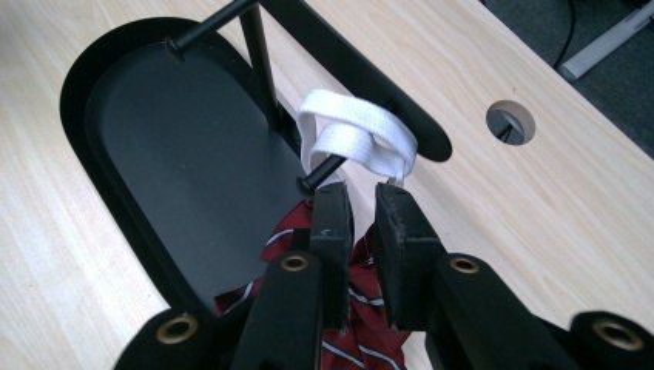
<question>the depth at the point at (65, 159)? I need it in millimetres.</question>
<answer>Estimated at 287 millimeters.</answer>
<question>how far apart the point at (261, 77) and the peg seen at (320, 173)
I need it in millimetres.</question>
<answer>About 157 millimeters.</answer>
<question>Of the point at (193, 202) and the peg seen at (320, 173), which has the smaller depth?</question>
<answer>The peg seen at (320, 173) is closer.</answer>
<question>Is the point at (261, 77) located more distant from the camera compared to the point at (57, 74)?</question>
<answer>nope</answer>
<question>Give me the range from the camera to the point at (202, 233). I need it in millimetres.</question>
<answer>Depth: 270 millimeters.</answer>
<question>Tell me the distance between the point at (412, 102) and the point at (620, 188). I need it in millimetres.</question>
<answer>Estimated: 321 millimeters.</answer>
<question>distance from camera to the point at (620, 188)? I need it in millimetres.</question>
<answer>The point at (620, 188) sits about 305 millimeters away.</answer>
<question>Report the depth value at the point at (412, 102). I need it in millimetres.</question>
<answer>It's roughly 100 millimeters from the lens.</answer>
